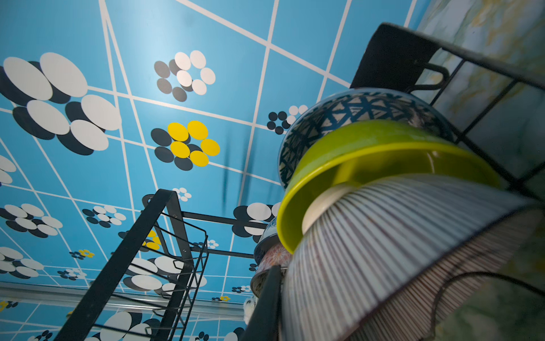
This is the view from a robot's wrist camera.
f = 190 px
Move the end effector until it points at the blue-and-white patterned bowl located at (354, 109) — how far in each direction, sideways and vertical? Right by 41 millimetres; up by 66 millimetres
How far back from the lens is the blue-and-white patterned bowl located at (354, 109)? 114 millimetres
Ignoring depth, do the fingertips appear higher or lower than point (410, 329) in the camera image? Higher
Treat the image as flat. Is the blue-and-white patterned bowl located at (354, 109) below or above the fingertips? Above
